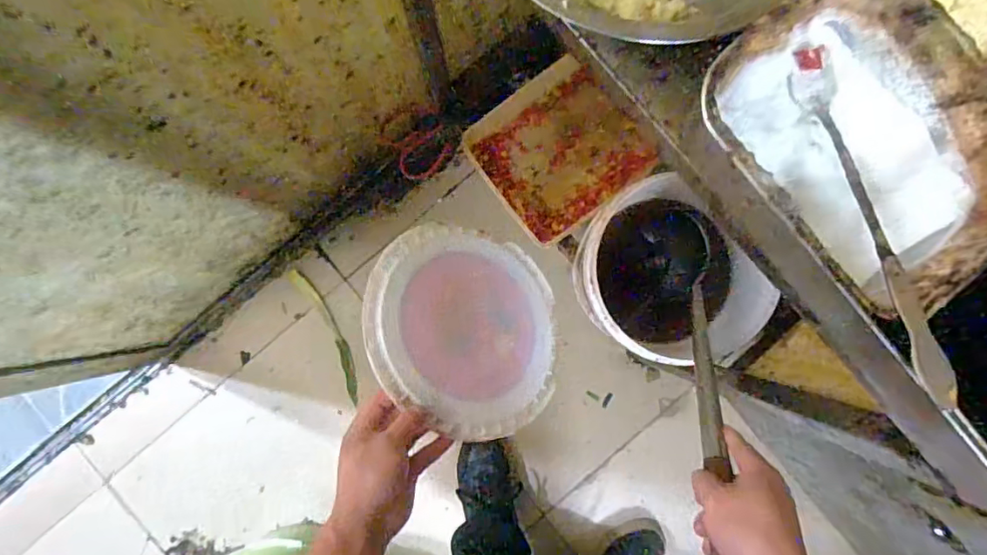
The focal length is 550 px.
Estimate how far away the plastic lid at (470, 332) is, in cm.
56.7
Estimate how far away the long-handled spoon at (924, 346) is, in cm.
25.3
